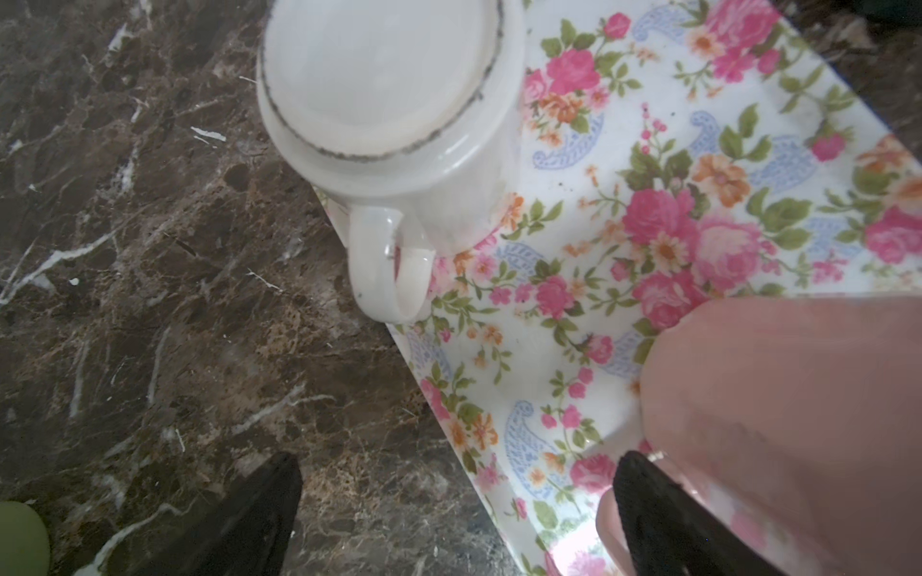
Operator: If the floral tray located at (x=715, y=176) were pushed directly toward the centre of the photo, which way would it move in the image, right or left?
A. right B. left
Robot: B
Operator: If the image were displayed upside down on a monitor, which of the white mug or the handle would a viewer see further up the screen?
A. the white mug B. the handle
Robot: B
